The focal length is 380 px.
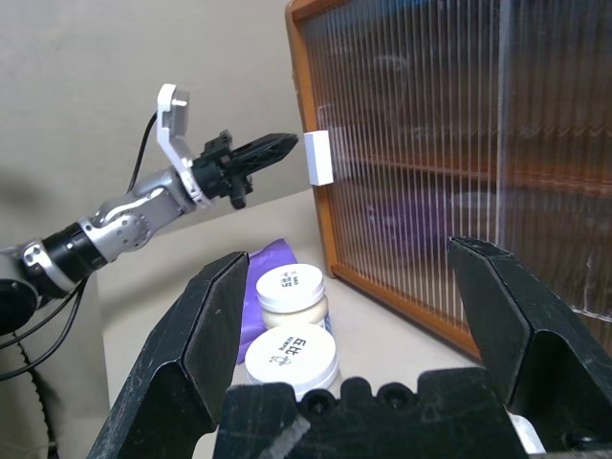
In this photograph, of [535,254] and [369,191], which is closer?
[535,254]

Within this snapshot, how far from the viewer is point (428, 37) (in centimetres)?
24.9

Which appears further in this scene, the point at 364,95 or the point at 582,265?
the point at 364,95

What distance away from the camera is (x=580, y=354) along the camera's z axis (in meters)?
0.061

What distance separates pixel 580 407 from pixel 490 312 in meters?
0.024

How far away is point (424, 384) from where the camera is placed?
0.204 ft

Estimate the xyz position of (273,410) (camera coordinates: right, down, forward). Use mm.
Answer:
(-5, 29, 61)

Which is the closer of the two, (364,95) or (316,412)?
(316,412)

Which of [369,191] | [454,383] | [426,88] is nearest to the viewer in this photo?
[454,383]

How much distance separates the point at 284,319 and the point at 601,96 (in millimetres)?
224

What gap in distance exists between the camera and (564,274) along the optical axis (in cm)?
21.1

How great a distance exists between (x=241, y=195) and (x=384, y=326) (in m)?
0.203

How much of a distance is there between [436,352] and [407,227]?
0.109 metres

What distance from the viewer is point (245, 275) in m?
0.106

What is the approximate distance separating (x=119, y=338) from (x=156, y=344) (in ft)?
1.153

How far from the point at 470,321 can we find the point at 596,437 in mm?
39

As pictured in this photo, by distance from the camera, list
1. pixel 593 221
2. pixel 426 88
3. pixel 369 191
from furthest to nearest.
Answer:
pixel 369 191 > pixel 426 88 > pixel 593 221

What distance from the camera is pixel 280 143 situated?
1.266 ft

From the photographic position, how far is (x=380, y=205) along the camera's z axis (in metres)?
0.337

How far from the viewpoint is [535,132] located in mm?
208

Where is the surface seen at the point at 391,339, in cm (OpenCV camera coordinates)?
(8.1, 10.0, 34.0)

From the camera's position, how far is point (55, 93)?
0.776 m

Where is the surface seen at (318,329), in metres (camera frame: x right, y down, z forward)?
(0.010, 0.061, 0.229)
